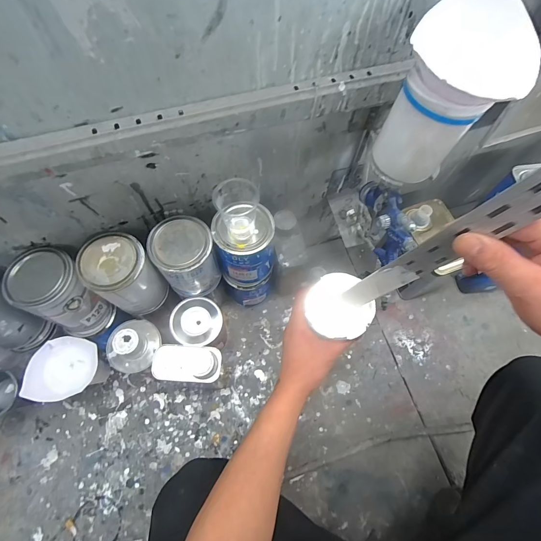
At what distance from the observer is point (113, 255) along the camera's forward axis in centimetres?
51.0

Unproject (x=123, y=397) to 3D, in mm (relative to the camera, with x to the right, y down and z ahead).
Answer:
(-326, 284, 658)

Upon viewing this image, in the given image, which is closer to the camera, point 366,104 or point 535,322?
point 535,322

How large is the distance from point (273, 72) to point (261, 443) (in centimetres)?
43.8

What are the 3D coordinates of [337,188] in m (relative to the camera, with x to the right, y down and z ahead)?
(0.136, -0.163, 0.633)

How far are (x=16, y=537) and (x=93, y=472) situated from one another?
0.17m

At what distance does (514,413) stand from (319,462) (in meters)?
0.37

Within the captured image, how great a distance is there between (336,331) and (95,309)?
441 millimetres

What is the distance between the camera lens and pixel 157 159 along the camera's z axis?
1.445ft

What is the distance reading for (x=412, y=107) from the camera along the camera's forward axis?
1.118ft

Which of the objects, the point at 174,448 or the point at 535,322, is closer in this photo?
the point at 535,322

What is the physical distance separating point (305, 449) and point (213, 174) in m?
0.57

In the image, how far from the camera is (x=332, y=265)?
792 millimetres

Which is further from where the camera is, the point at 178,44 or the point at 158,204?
the point at 158,204

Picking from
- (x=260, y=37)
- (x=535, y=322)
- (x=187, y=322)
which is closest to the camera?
(x=535, y=322)

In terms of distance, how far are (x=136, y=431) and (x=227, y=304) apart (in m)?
0.34

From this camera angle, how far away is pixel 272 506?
1.027ft

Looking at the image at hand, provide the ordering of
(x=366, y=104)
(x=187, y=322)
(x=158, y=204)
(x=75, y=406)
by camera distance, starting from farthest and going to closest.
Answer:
1. (x=75, y=406)
2. (x=187, y=322)
3. (x=158, y=204)
4. (x=366, y=104)

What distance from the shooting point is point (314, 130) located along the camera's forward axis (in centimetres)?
48.1

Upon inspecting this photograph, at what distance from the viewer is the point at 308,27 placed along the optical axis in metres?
0.35

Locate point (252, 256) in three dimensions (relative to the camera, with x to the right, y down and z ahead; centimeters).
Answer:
(-3.1, -2.2, 53.3)

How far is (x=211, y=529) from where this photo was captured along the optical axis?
0.929 ft

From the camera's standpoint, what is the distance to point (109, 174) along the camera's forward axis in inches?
17.22
